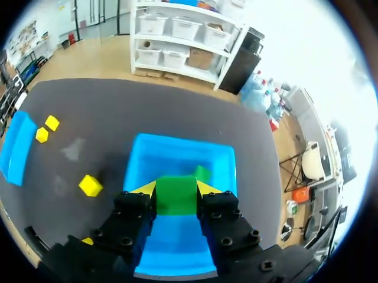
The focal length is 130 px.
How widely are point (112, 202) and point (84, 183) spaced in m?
0.07

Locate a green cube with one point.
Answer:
(176, 195)

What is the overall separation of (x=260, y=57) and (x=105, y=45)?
9.211 feet

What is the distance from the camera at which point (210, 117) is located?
32.4cm

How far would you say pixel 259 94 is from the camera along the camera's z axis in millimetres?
1115

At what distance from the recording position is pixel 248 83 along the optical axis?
1313 millimetres

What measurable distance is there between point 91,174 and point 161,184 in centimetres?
20.5

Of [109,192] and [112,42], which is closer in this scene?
[109,192]

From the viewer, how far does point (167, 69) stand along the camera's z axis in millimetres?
1308

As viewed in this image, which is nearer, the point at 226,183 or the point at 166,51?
the point at 226,183

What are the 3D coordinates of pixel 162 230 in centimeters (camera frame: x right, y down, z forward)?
(-3.5, 17.1, 18.0)

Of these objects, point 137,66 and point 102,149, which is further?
point 137,66

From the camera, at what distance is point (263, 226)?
0.677 ft

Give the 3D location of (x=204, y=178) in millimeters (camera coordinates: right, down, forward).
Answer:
(40, 72, 211)

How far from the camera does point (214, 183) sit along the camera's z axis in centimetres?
23.4

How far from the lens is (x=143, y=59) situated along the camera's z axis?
47.40 inches

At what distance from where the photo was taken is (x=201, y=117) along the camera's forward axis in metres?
0.32

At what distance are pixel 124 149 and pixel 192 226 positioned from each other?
0.21 meters
